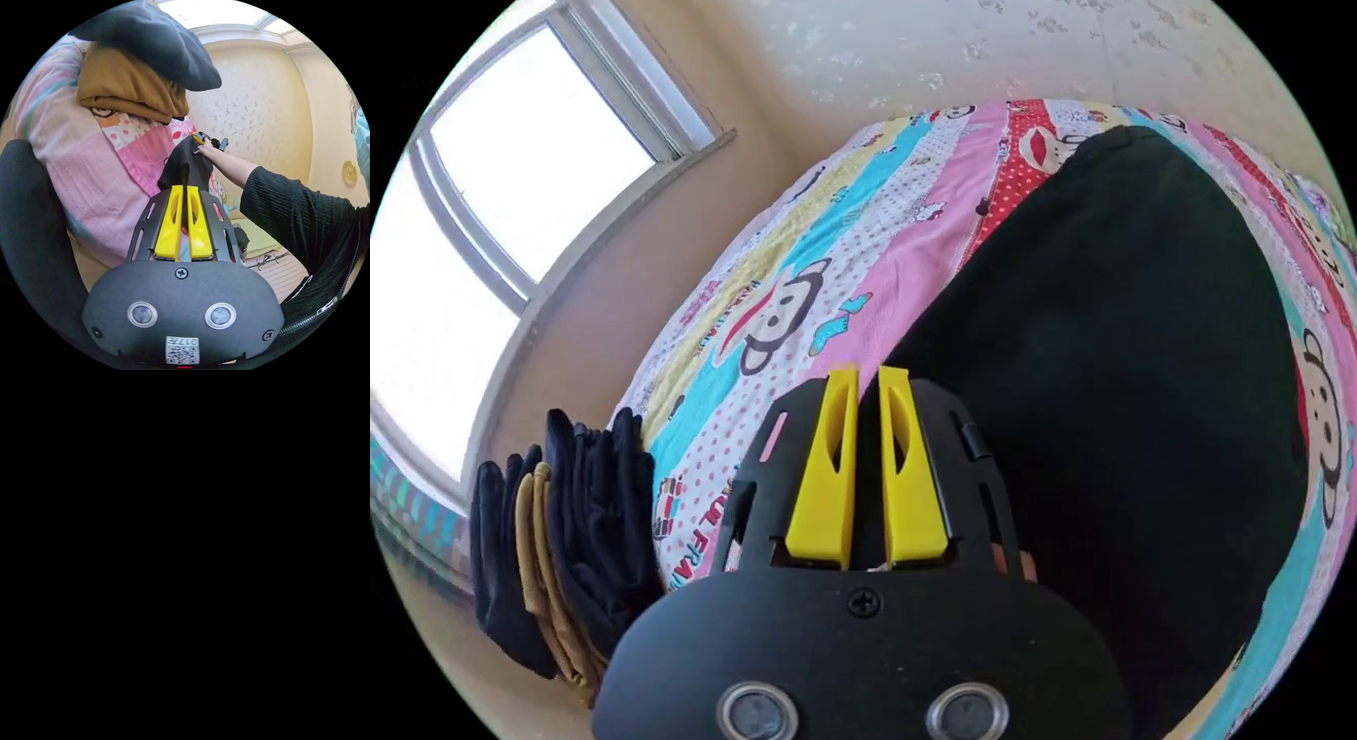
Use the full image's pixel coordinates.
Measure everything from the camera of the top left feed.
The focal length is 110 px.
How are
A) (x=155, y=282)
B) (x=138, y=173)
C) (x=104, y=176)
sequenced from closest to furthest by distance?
(x=155, y=282), (x=104, y=176), (x=138, y=173)

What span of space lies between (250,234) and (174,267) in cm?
328.6

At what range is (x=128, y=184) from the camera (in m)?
0.181

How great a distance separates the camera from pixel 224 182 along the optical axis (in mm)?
2283

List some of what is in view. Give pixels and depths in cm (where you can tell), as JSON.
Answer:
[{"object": "bedspread", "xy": [96, 165], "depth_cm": 12.7}, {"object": "black sleeve", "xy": [300, 216]}, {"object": "pants", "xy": [185, 165]}, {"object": "pale papered wall", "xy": [262, 116], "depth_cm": 143.5}]

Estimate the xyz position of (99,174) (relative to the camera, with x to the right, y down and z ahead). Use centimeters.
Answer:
(-12.8, -2.1, 13.0)

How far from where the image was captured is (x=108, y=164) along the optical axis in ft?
0.478

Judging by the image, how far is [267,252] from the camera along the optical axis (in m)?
2.140

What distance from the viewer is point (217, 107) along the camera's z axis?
1.481m

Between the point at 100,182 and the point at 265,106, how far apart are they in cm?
245.4

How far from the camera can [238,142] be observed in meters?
1.786

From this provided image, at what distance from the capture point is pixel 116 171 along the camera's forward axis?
159 mm

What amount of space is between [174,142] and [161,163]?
0.229m

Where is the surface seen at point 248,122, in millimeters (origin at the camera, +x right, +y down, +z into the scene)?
(1116, -1187, 1552)

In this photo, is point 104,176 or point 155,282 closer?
point 155,282

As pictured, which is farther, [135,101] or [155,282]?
[135,101]

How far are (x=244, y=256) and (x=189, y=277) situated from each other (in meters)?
1.647

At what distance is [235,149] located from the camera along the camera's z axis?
187.1 centimetres
